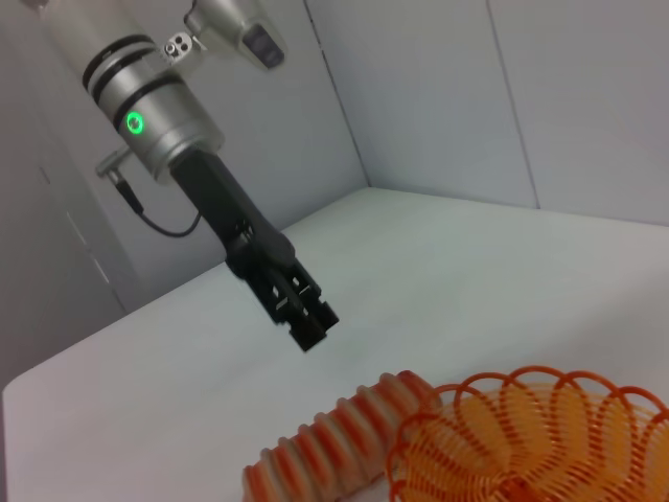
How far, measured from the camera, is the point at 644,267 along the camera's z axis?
54.0 cm

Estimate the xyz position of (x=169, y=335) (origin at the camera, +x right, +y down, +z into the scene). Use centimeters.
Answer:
(-21.8, 10.5, 80.7)

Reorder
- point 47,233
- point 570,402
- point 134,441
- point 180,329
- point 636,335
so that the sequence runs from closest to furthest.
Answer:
1. point 570,402
2. point 636,335
3. point 134,441
4. point 180,329
5. point 47,233

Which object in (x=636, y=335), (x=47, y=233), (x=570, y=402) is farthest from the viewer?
(x=47, y=233)

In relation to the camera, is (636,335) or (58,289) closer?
(636,335)

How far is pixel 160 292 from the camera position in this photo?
991 mm

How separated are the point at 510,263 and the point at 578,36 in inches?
8.57

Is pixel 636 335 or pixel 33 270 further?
pixel 33 270

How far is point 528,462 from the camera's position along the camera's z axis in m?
0.37

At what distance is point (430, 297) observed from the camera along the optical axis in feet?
2.08

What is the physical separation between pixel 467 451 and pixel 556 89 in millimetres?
380

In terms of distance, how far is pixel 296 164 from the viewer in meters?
1.03

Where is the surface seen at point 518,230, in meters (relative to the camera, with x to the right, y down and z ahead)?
(0.195, -0.024, 0.696)

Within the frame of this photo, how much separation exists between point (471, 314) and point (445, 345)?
47 mm

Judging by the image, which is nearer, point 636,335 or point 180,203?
point 636,335

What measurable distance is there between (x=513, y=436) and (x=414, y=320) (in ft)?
0.76

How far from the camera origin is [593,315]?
507mm

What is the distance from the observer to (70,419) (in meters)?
0.70

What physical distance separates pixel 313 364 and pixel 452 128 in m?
0.36

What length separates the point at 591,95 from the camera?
1.904 ft

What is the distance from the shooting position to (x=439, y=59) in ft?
2.45

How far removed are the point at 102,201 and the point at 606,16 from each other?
0.70m

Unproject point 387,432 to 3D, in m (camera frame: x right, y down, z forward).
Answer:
(0.030, 0.120, 0.423)
